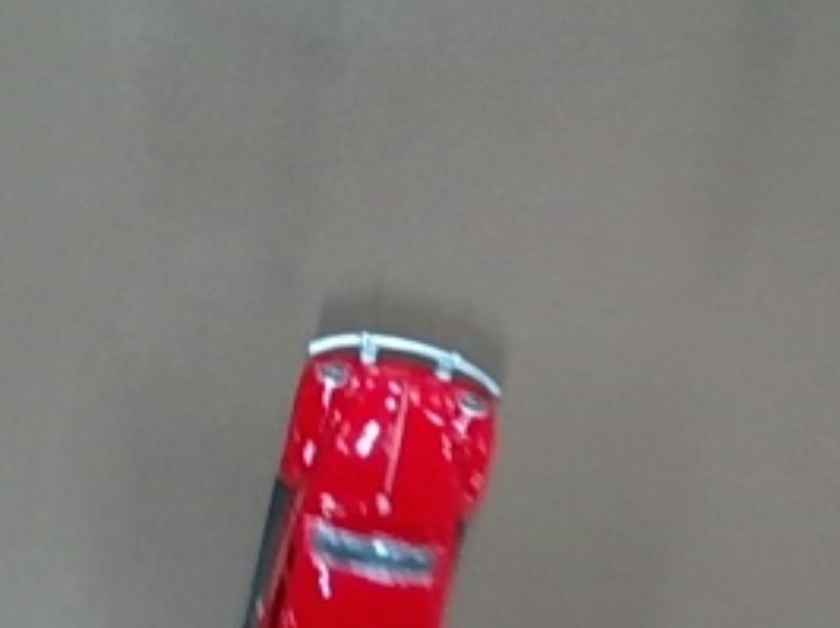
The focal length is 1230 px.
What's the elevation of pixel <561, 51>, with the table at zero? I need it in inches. around 0.0 in
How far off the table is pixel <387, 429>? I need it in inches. around 0.9 in
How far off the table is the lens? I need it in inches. around 10.9 in
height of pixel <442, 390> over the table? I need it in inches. around 0.6 in
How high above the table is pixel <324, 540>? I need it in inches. around 1.0 in
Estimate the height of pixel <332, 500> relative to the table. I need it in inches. around 1.0 in
